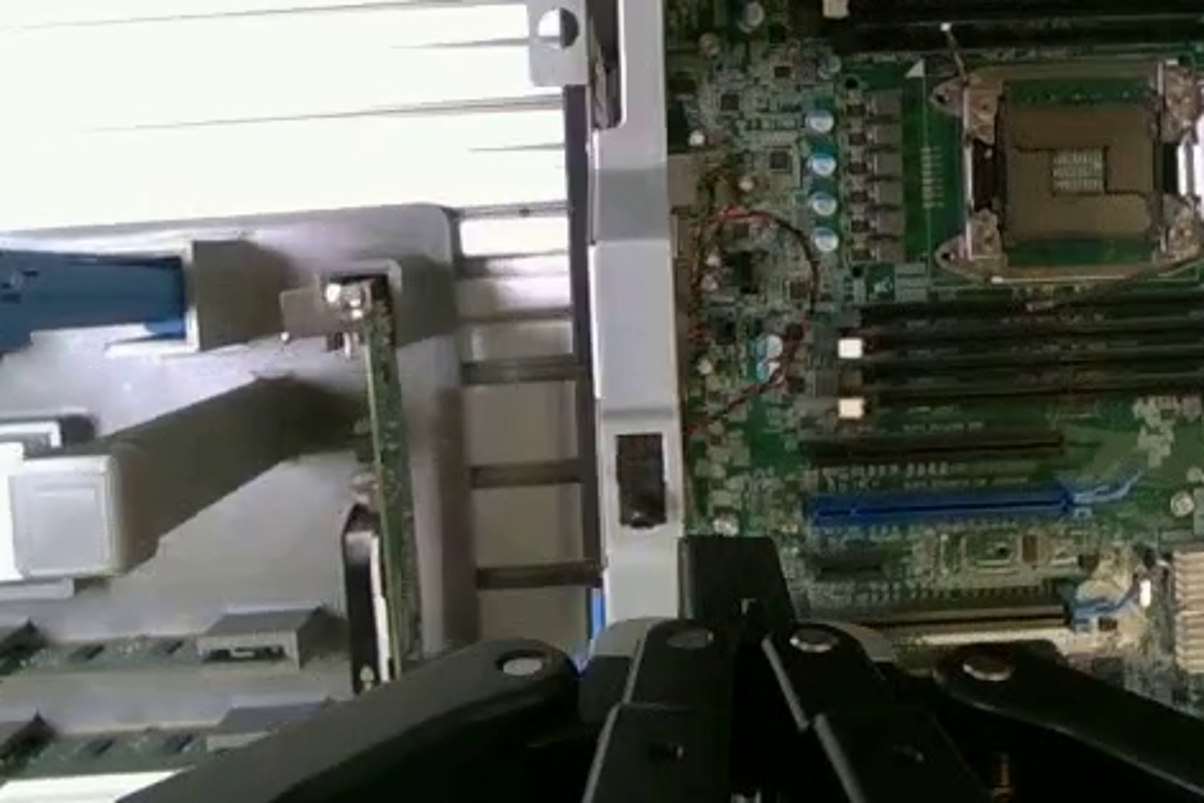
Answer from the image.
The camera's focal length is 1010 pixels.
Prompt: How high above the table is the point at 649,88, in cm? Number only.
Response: 15.1

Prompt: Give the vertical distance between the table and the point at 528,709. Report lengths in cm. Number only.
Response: 27.8

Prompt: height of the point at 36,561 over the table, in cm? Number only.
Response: 14.2

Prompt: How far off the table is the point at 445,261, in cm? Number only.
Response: 0.0

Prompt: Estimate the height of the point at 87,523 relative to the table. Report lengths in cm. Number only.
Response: 14.2

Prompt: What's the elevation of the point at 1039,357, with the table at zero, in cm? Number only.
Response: 1.7

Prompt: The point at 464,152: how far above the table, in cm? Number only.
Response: 0.0

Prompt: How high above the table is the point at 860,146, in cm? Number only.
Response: 1.6

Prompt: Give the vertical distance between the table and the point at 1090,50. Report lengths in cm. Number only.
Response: 1.5

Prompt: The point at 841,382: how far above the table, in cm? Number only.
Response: 2.8

